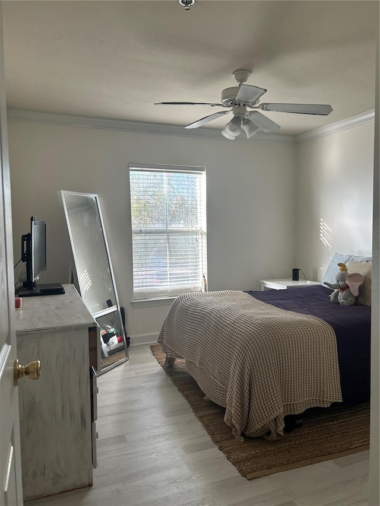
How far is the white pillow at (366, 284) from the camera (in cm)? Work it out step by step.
Edge pixels: (361, 261), (360, 303)
Real size ≈ 35.4 cm
Apparent size = √((361 − 360)² + (303 − 261)²) = 42 px
Focal length ≈ 380 px
Depth = focal length × real size ÷ apparent size = 380 × 35.4 ÷ 42 = 320.3 cm
